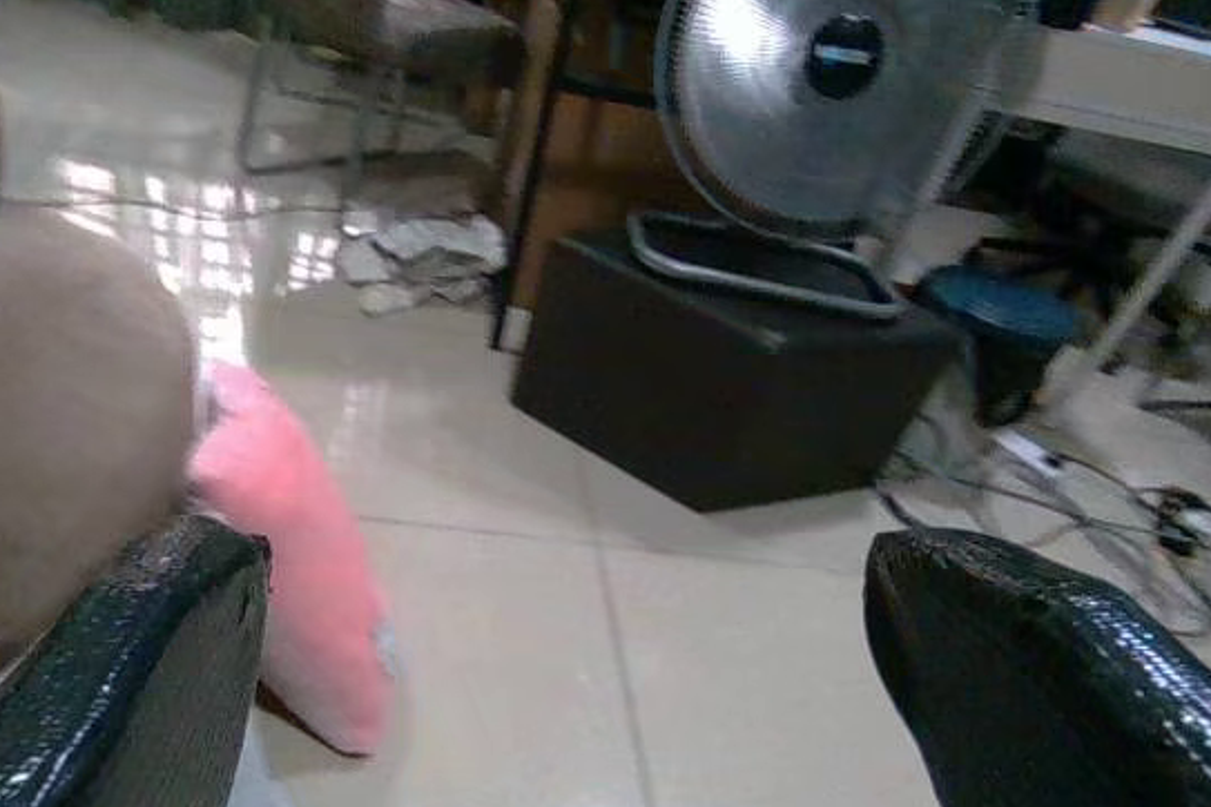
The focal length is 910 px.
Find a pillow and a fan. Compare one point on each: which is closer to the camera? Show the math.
Pillow: pixel (262, 475), depth ≈ 76.1 cm
Fan: pixel (821, 85), depth ≈ 106.7 cm
Compare the depths: 76.1 < 106.7
Answer: pillow
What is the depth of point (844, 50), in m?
1.041
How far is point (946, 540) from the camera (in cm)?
9.2
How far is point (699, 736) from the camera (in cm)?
98.7
